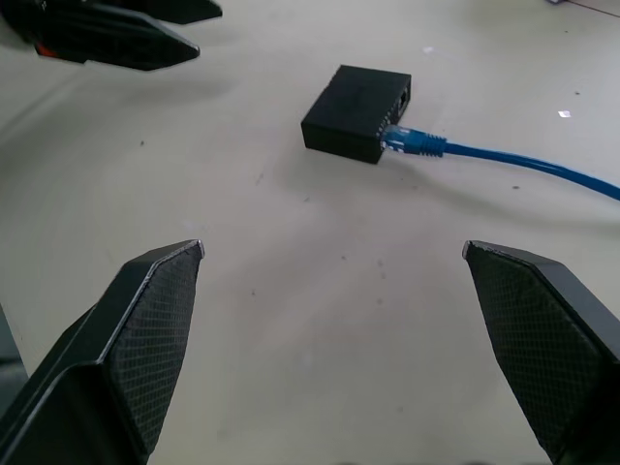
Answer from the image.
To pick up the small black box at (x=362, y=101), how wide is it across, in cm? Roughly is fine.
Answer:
Close to 5 cm.
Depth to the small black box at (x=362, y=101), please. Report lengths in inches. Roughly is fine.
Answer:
About 8 in from the camera.
